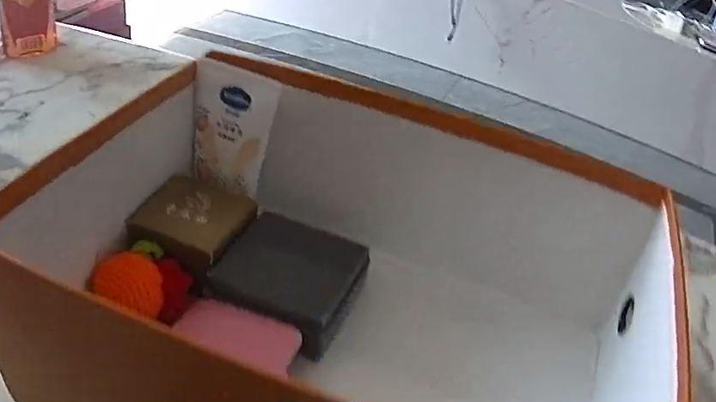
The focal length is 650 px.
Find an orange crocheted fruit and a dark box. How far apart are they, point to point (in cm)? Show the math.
Orange crocheted fruit: pixel (125, 277), depth ~ 33.6 cm
Dark box: pixel (297, 273), depth ~ 35.8 cm
Gap in the image plane ~ 9.2 cm
Depth gap = 35.8 - 33.6 = 2.2 cm
Distance = sqrt(gap in the image plane**2 + depth gap**2) = sqrt(9.2**2 + 2.2**2) = 9.5 cm
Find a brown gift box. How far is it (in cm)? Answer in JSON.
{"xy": [192, 219], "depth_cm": 37.2}
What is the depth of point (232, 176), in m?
0.411
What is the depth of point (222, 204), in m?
0.387
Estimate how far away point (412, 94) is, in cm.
159.5
